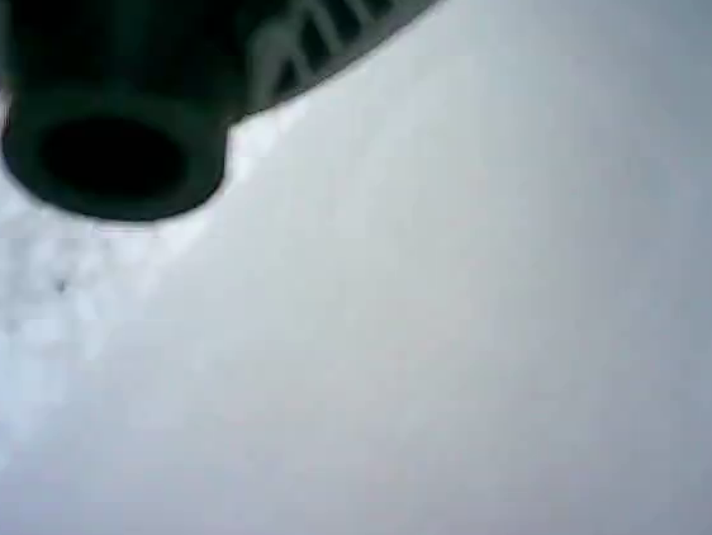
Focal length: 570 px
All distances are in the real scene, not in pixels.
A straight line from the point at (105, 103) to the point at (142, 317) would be 7.0 inches long.
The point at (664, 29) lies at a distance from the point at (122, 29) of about 8.0 inches.
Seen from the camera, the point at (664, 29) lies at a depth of 8.1 inches.
